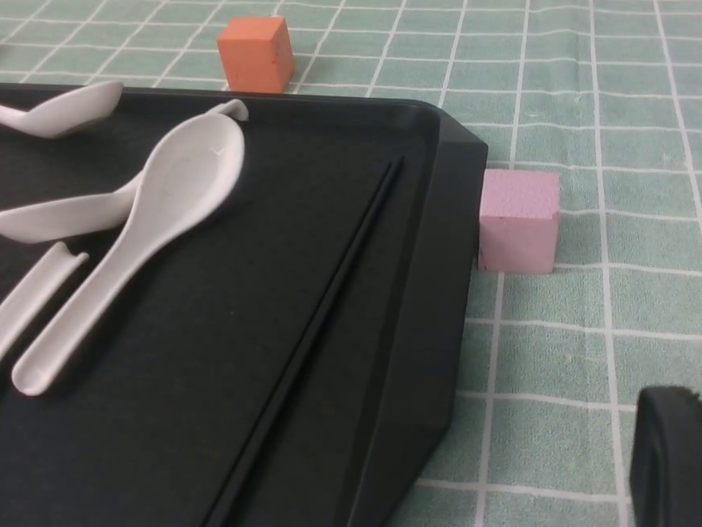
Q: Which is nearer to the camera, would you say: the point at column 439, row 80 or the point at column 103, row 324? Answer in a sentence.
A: The point at column 103, row 324 is in front.
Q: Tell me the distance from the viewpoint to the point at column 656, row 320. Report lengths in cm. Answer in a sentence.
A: It's roughly 29.4 centimetres from the lens.
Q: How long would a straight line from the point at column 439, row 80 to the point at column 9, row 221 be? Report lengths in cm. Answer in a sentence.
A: I get 26.2 centimetres.
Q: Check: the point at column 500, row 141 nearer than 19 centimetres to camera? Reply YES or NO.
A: NO
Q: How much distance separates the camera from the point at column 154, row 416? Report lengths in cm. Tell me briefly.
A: 28.4 centimetres from the camera.
